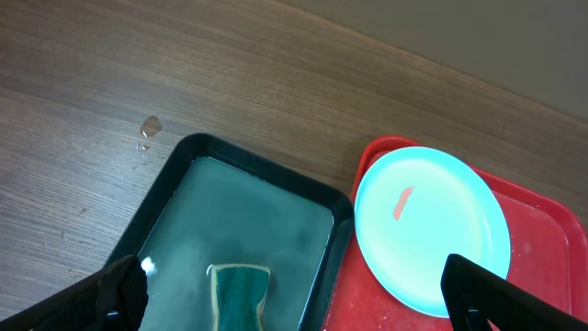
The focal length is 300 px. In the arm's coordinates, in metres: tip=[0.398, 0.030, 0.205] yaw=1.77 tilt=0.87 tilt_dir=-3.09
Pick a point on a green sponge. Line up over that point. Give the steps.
Green sponge: pixel (240, 279)
Spot straight below the gripper: (255, 283)
Offset right in the picture ≈ -0.015 m
Offset up in the picture ≈ 0.003 m
Picture right, in the arm's axes = (cos(yaw), sin(yaw)) = (cos(1.77), sin(1.77)) = (-0.198, 0.980)
Picture up, in the arm's axes = (-sin(yaw), cos(yaw)) = (-0.980, -0.198)
Move = offset right × picture right + offset up × picture up = -0.015 × (-0.198, 0.980) + 0.003 × (-0.980, -0.198) = (0.000, -0.015) m
Goal = tip + move = (0.398, 0.030) + (0.000, -0.015) = (0.398, 0.015) m
Distance to move = √(0.000² + (-0.015)²) = 0.015 m
Lined up to begin with (within 0.02 m)? 0.015 < 0.02, so yes
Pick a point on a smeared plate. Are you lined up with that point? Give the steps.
Smeared plate: pixel (421, 188)
Spot straight below the gripper: (255, 283)
Offset right in the picture ≈ 0.193 m
Offset up in the picture ≈ 0.109 m
Picture right, in the arm's axes = (cos(yaw), sin(yaw)) = (cos(1.77), sin(1.77)) = (-0.198, 0.980)
Picture up, in the arm's axes = (-sin(yaw), cos(yaw)) = (-0.980, -0.198)
Move = offset right × picture right + offset up × picture up = 0.193 × (-0.198, 0.980) + 0.109 × (-0.980, -0.198) = (-0.145, 0.168) m
Goal = tip + move = (0.398, 0.030) + (-0.145, 0.168) = (0.253, 0.198) m
Distance to move = √((-0.145)² + 0.168²) = 0.222 m
Lined up (within 0.02 m)? 0.222 ≥ 0.02, so no
